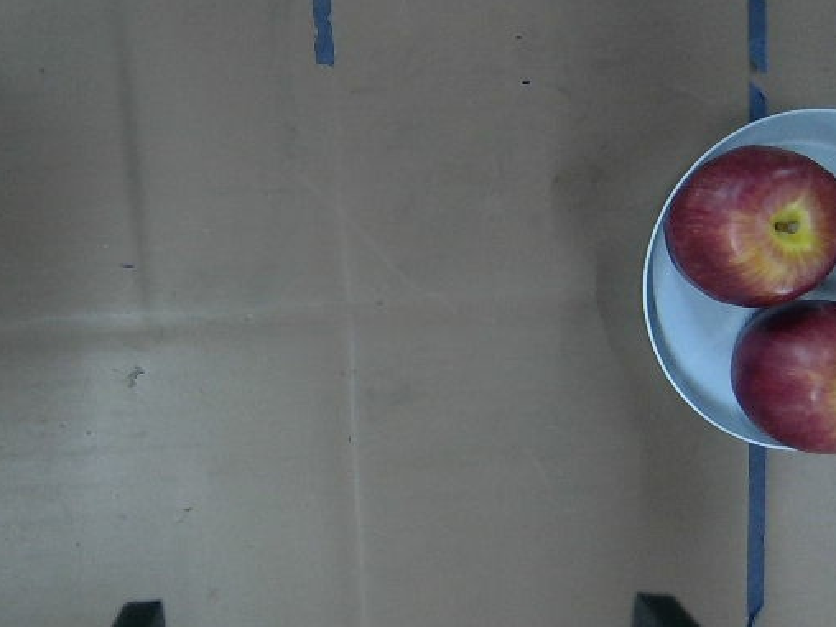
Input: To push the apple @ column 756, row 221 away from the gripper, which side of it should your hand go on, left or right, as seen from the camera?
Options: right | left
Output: left
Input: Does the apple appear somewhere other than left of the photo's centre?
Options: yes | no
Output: yes
